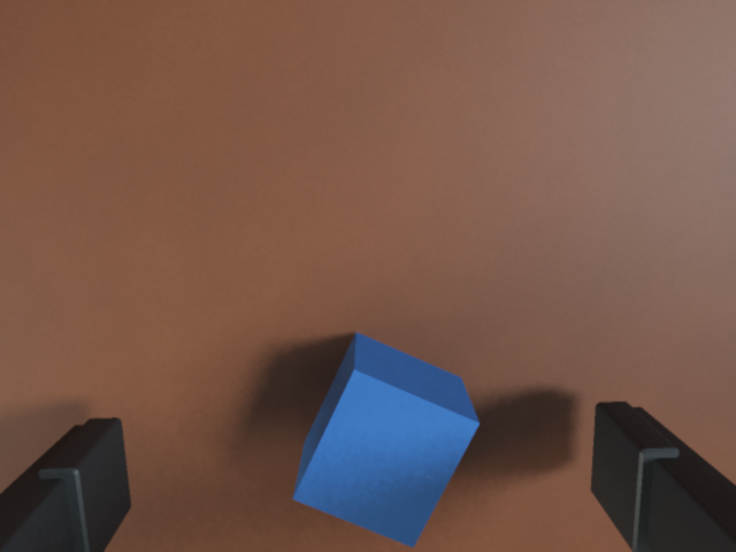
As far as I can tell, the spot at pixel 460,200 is 12.6 cm from the camera.
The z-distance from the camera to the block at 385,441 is 11.3 cm.
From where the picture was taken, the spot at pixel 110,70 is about 12.1 cm away.
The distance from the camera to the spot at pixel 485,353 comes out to 13.3 cm.
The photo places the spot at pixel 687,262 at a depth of 12.9 cm.
